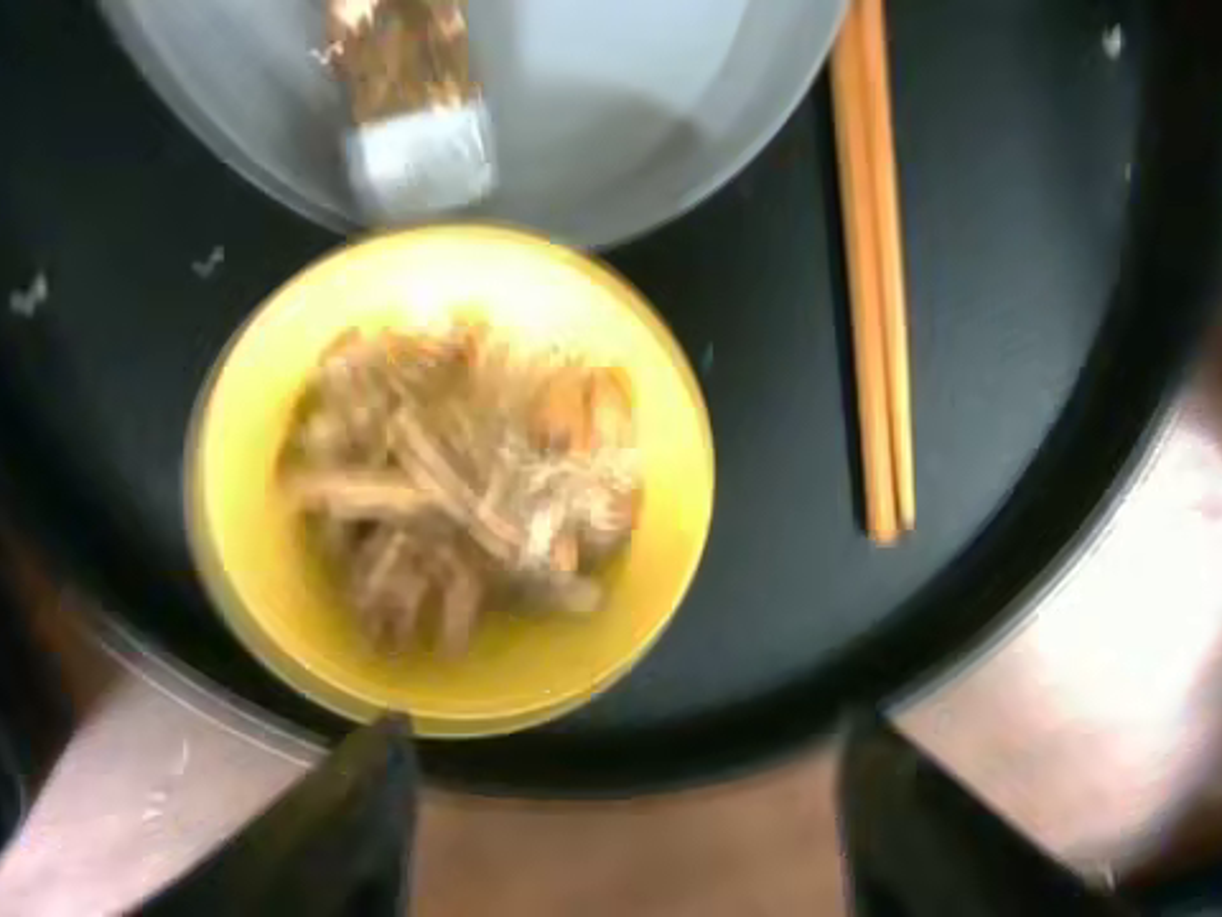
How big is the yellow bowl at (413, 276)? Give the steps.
Physical span ≈ 12.7 cm
Edge pixels: (187, 482), (714, 482)
Apparent span = 714 − 187 = 527 px
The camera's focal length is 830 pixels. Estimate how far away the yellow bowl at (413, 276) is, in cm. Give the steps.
Distance = focal length × physical span / apparent span = 830 × 12.7 / 527 = 20.0 cm
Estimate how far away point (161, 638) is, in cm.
23.2
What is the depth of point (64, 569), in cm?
22.8
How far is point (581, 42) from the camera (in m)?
0.231
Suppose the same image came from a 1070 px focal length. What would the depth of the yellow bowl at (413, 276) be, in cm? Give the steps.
Distance = focal length × physical span / apparent span = 1070 × 12.7 / 527 = 25.8 cm
